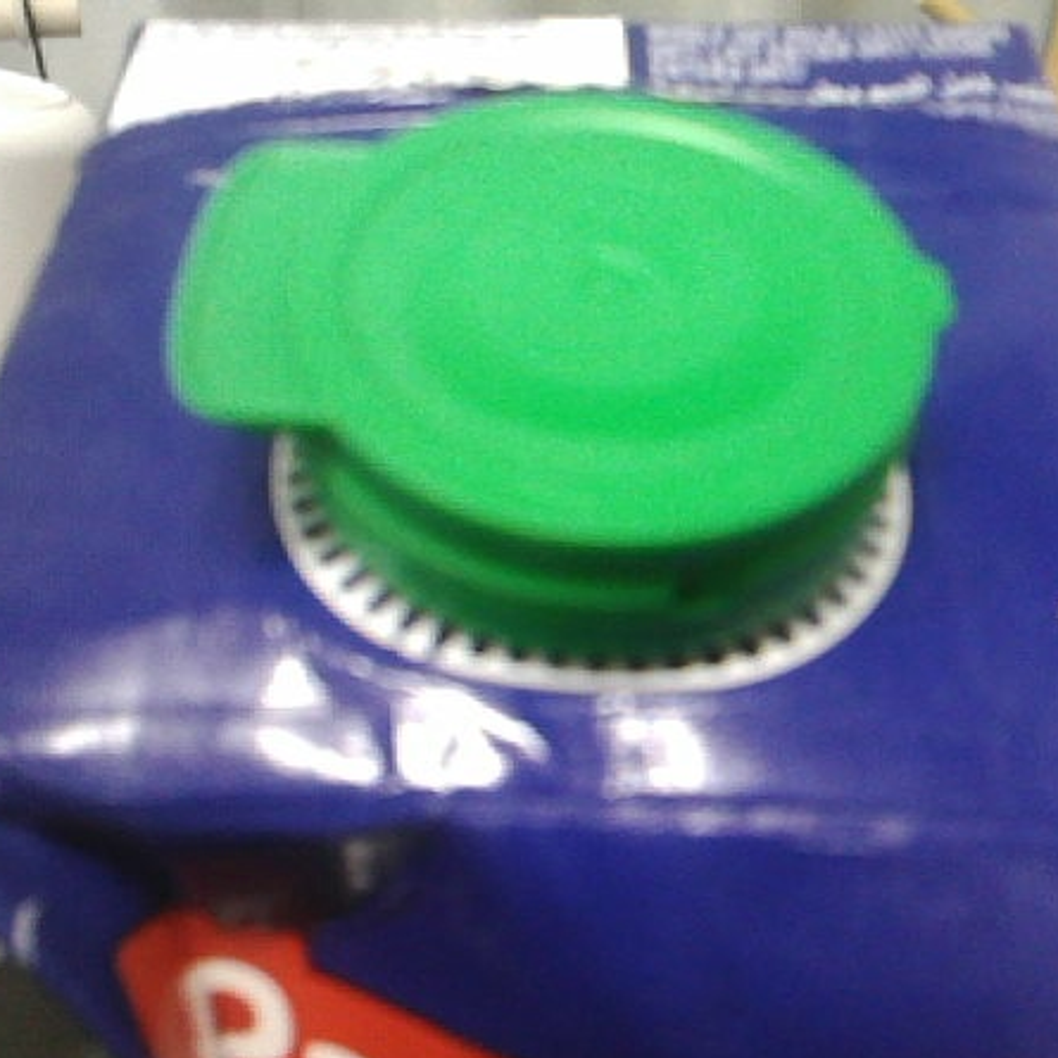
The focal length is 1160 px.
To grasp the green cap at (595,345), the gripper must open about 0.041 m.
